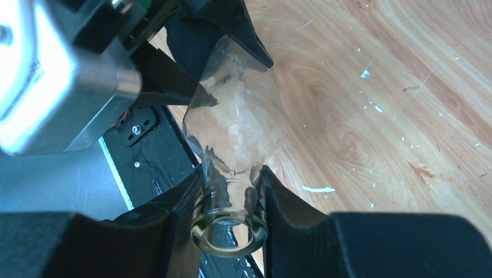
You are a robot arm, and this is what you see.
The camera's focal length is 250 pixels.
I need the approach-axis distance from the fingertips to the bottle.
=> 0.4 inches
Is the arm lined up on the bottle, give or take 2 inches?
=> Yes
